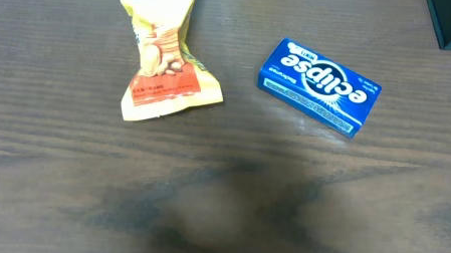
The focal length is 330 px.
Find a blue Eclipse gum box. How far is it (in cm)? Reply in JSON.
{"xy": [309, 81], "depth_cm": 21.5}
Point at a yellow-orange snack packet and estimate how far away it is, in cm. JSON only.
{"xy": [173, 85], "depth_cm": 21.0}
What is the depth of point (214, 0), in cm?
27.1
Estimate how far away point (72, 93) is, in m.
0.231
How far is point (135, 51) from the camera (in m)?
0.247
